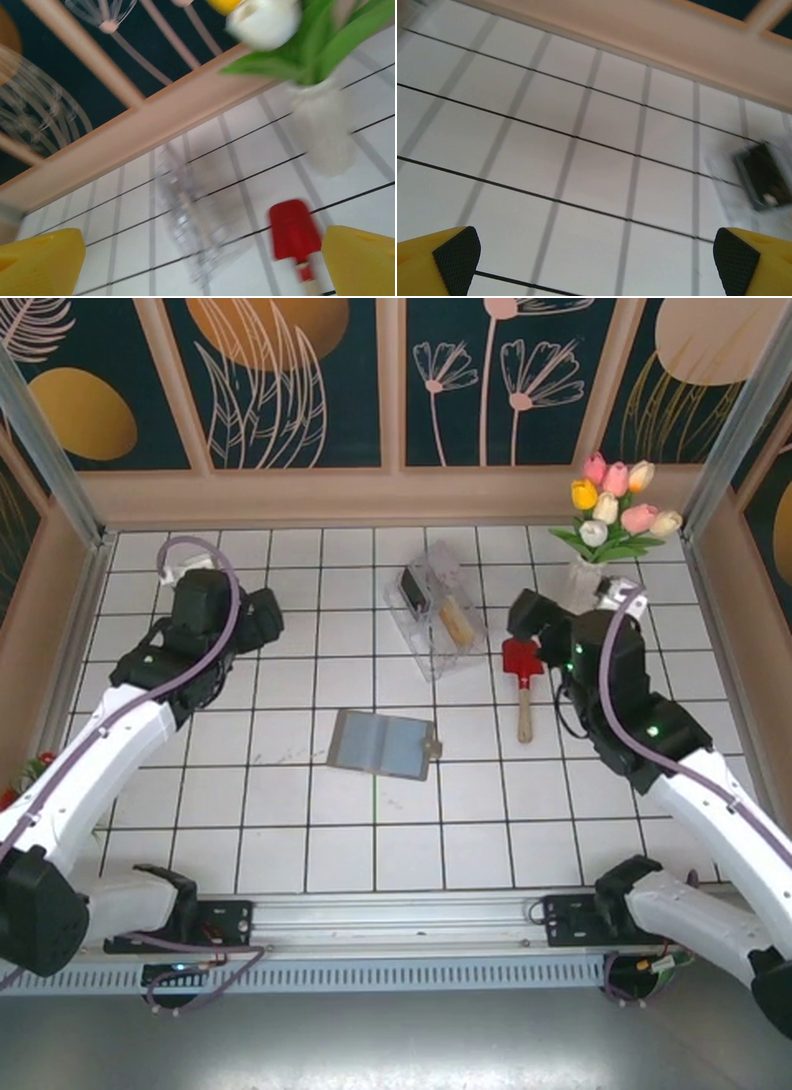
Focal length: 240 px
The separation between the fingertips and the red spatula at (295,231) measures 273 mm.
